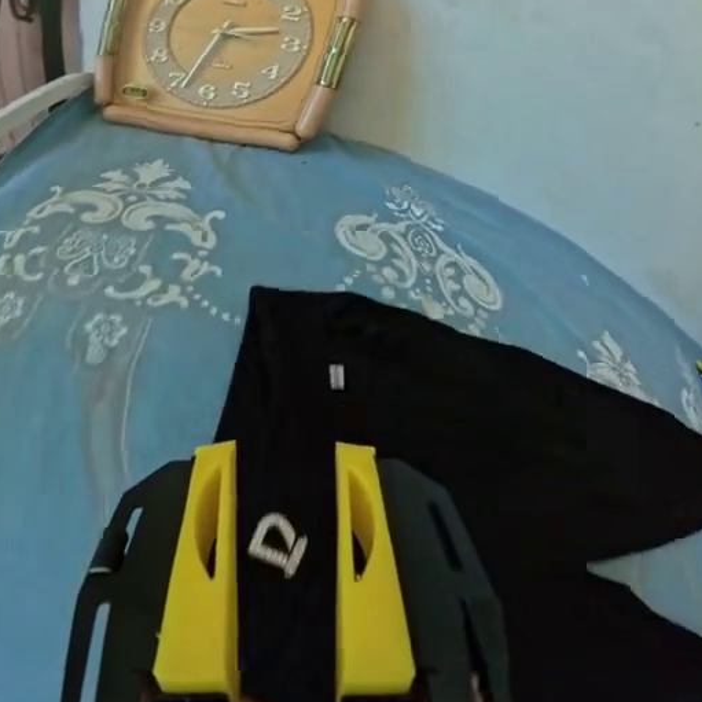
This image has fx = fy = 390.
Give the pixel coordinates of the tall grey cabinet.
not visible
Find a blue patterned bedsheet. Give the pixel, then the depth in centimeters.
(32, 368), 26 cm
